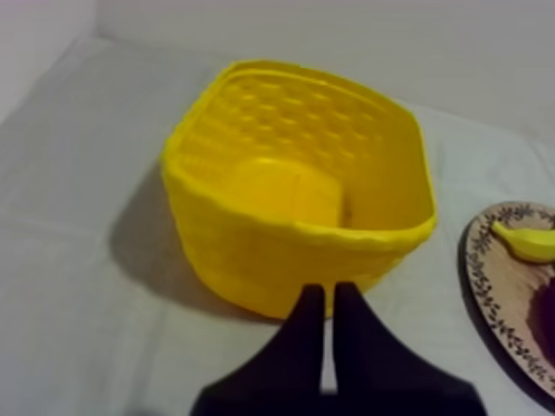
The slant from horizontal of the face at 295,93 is 87°.
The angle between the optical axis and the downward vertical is 49°.
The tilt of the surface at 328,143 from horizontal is 81°.
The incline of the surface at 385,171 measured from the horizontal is 77°.
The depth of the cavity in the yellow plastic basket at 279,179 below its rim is 11 cm.
